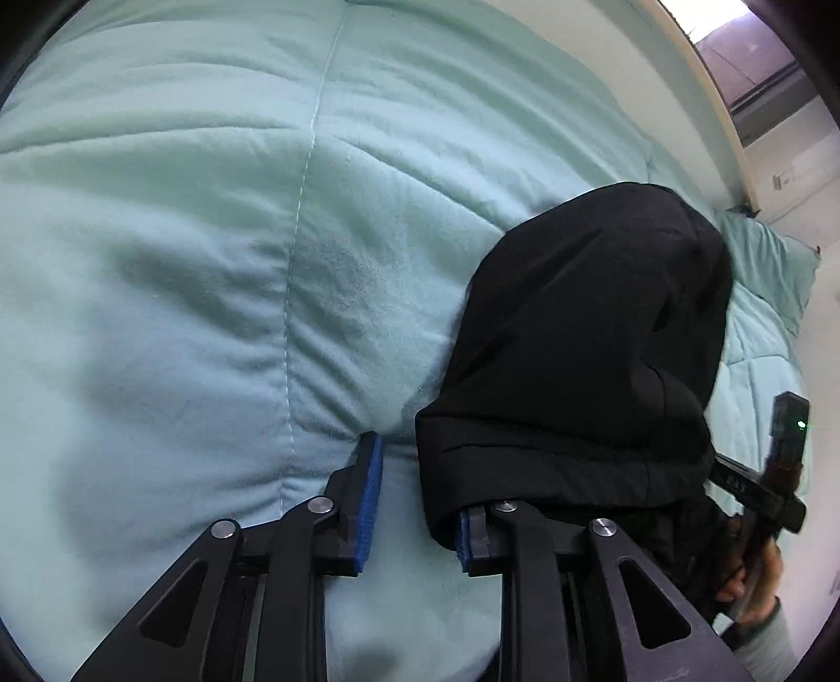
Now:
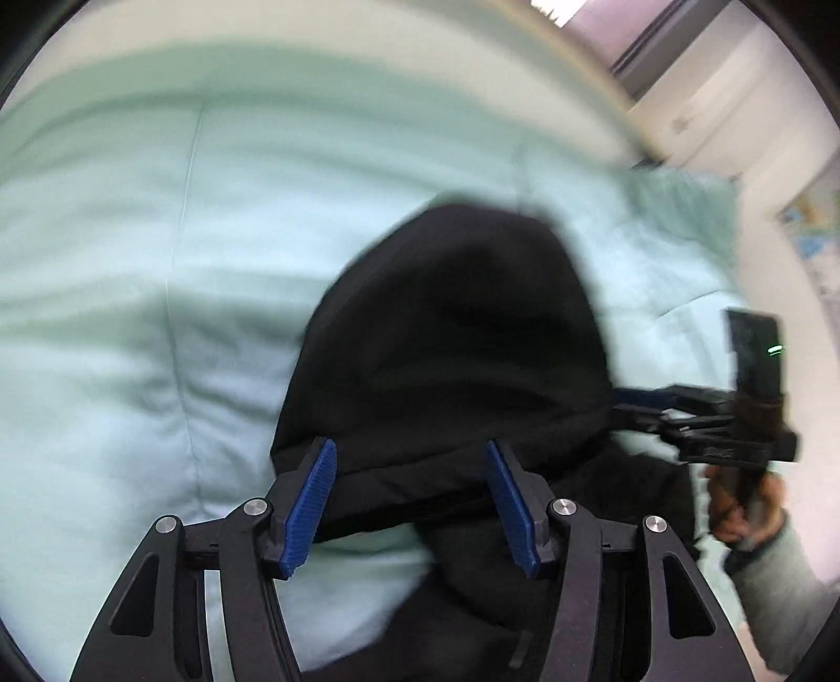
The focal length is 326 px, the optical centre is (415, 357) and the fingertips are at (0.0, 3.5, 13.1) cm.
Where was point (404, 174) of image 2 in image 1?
[561, 143]
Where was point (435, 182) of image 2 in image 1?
[587, 162]
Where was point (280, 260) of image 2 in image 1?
[457, 172]
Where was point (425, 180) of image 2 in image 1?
[580, 156]
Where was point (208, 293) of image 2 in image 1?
[376, 173]
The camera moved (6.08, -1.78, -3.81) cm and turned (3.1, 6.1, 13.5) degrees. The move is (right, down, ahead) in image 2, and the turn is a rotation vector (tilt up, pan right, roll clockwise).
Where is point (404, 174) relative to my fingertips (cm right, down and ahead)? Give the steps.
Match in image 1: (561, 143)
Lens distortion: too large to triangulate
Depth by eye ≈ 24.6 cm
Right of the camera ≈ -1.0 cm
Down from the camera ≈ -15.6 cm
From the fingertips = (right, down, depth) − fingertips = (-1.0, -15.6, 24.6) − (0.0, 3.5, 13.1) = (-1.0, -19.1, 11.5) cm
Would the fingertips close on that exact spot? no
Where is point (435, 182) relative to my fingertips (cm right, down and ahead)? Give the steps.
Match in image 1: (587, 162)
Lens distortion: too large to triangulate
Depth by eye ≈ 26.3 cm
Right of the camera ≈ 1.8 cm
Down from the camera ≈ -15.8 cm
From the fingertips = (right, down, depth) − fingertips = (1.8, -15.8, 26.3) − (0.0, 3.5, 13.1) = (1.8, -19.3, 13.2) cm
Would the fingertips close on that exact spot? no
